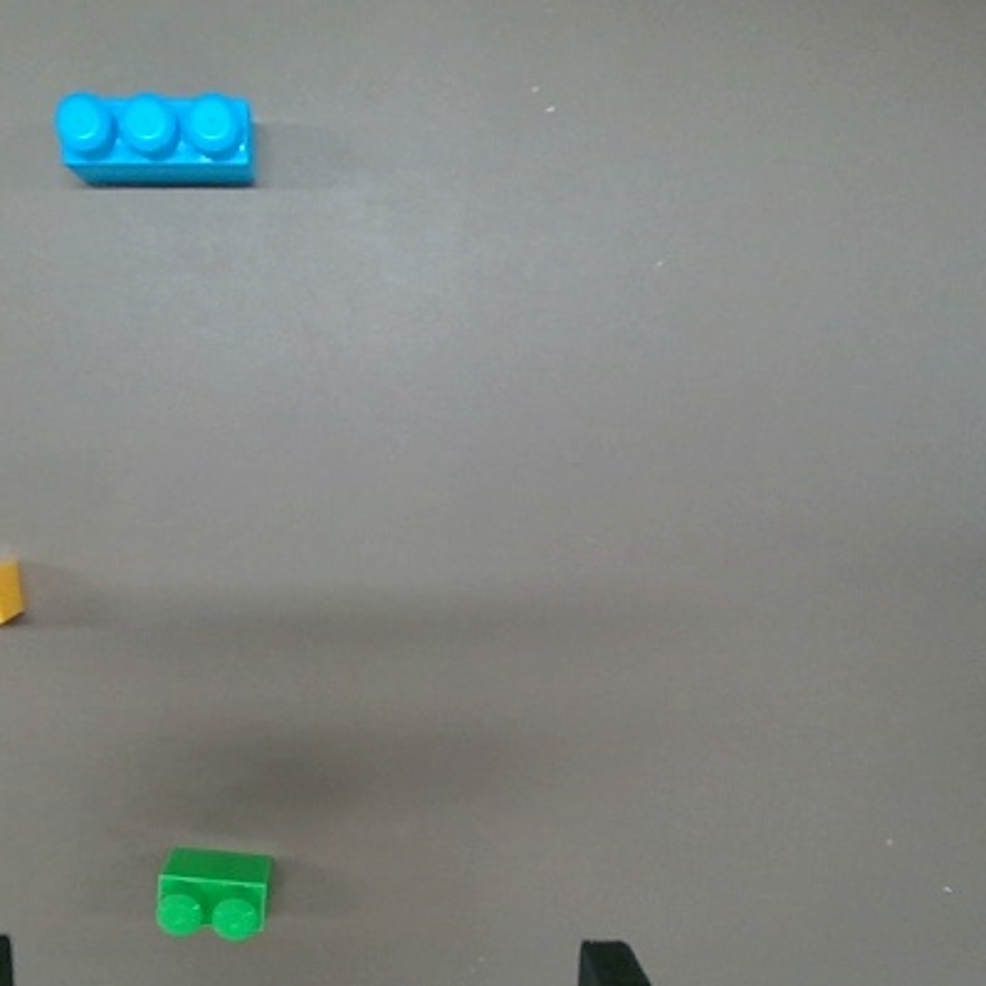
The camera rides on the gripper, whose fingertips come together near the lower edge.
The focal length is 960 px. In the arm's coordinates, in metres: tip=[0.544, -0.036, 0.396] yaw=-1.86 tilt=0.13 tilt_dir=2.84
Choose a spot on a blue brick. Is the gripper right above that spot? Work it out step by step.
Blue brick: pixel (147, 137)
Going straight down, the gripper lands at: (344, 552)
Error right in the image ≈ -0.091 m
Error up in the image ≈ 0.218 m
Image right, in the arm's axes = (cos(yaw), sin(yaw)) = (cos(-1.86), sin(-1.86)) = (-0.285, -0.958)
Image up, in the arm's axes = (-sin(yaw), cos(yaw)) = (0.958, -0.285)
Move = error right * image right + error up * image up = -0.091 * (-0.285, -0.958) + 0.218 * (0.958, -0.285) = (0.235, 0.025) m
Target = tip + move = (0.544, -0.036) + (0.235, 0.025) = (0.779, -0.011) m
Distance to move = sqrt(0.235^2 + 0.025^2) = 0.236 m
Lined up (within 0.02 m)? 0.236 >= 0.02, so no
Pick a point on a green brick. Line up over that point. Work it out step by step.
Green brick: pixel (218, 890)
Going straight down, the gripper lands at: (344, 552)
Error right in the image ≈ -0.076 m
Error up in the image ≈ -0.191 m
Image right, in the arm's axes = (cos(yaw), sin(yaw)) = (cos(-1.86), sin(-1.86)) = (-0.285, -0.958)
Image up, in the arm's axes = (-sin(yaw), cos(yaw)) = (0.958, -0.285)
Move = error right * image right + error up * image up = -0.076 * (-0.285, -0.958) + (-0.191) * (0.958, -0.285) = (-0.161, 0.127) m
Target = tip + move = (0.544, -0.036) + (-0.161, 0.127) = (0.383, 0.091) m
Distance to move = sqrt((-0.161)^2 + 0.127^2) = 0.205 m
Lined up before the move (within 0.02 m)? 0.205 >= 0.02, so no
